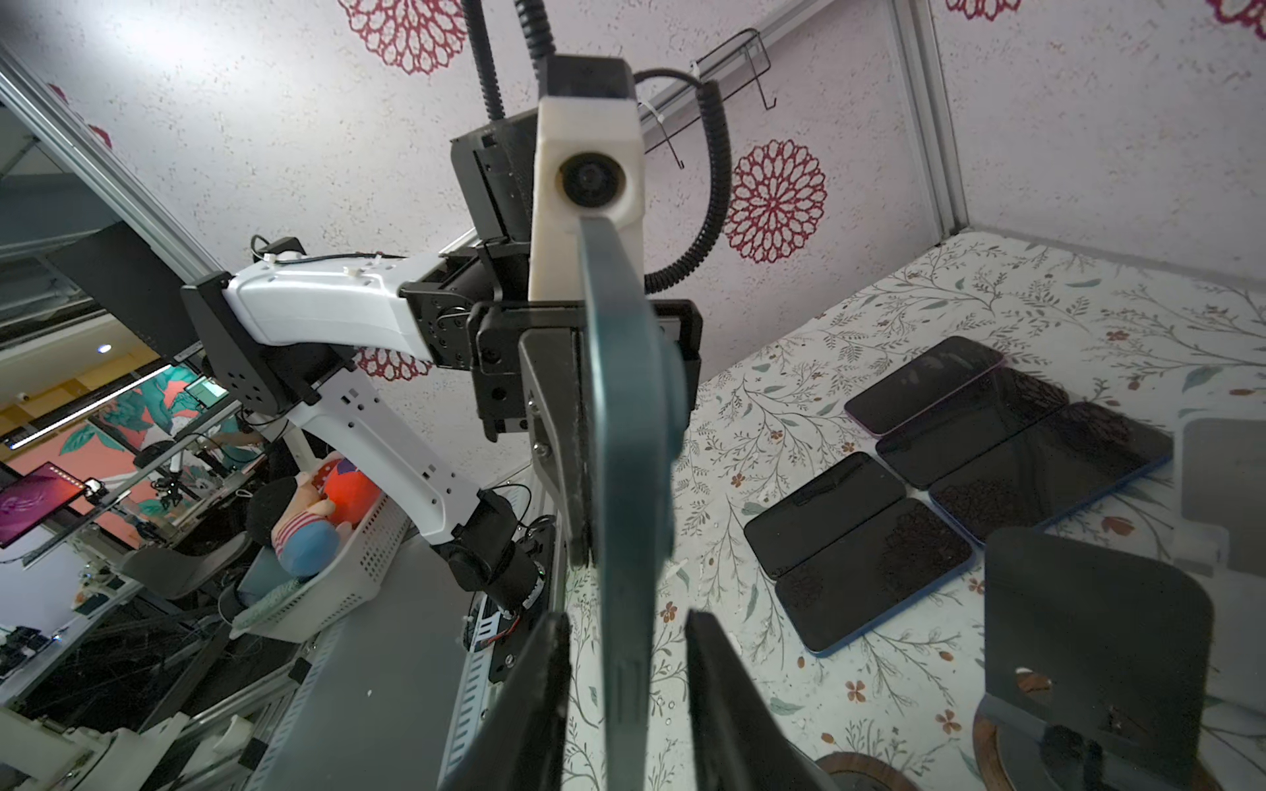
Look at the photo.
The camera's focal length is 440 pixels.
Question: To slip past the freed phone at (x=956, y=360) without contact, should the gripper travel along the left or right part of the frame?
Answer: left

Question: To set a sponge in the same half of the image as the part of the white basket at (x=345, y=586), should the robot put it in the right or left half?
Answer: left

